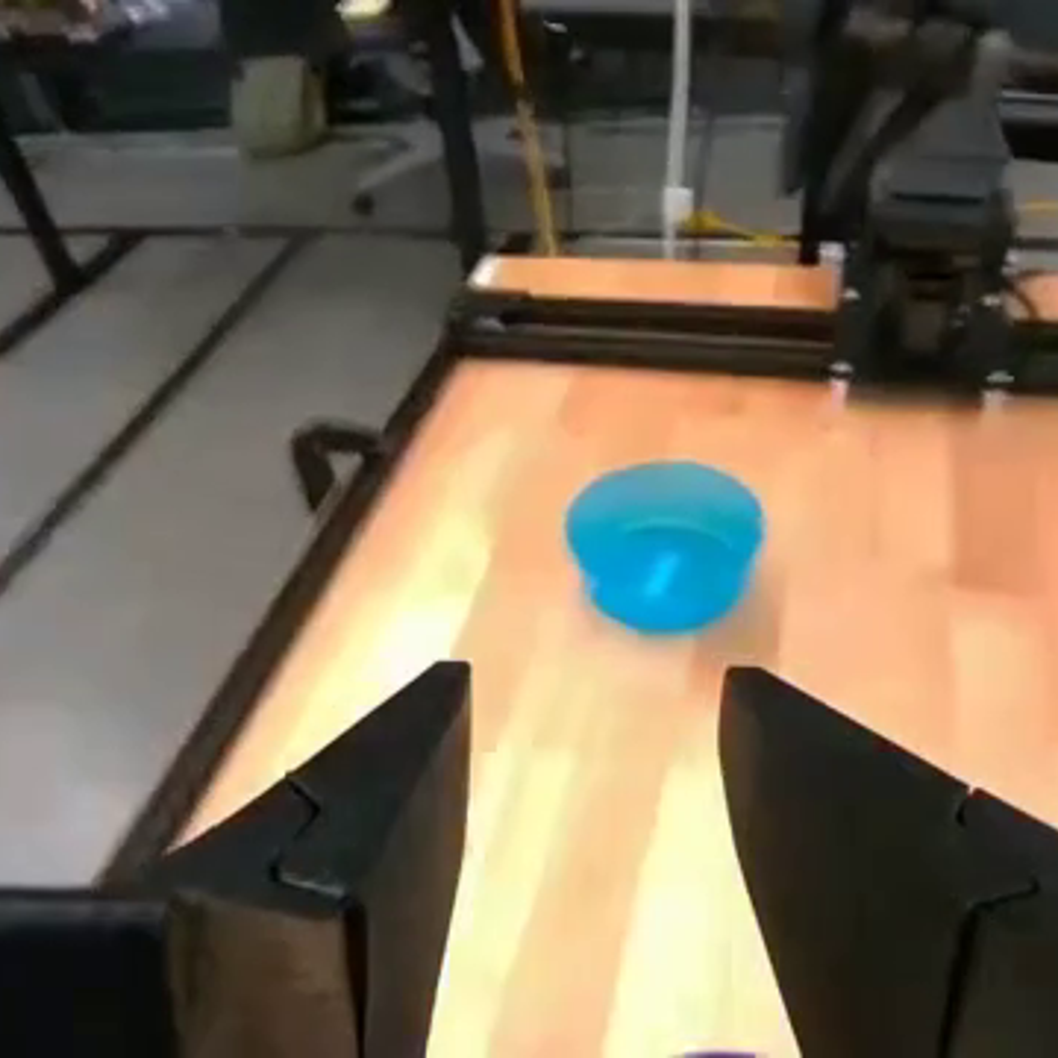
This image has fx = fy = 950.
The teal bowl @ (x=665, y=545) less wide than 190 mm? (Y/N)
Y.
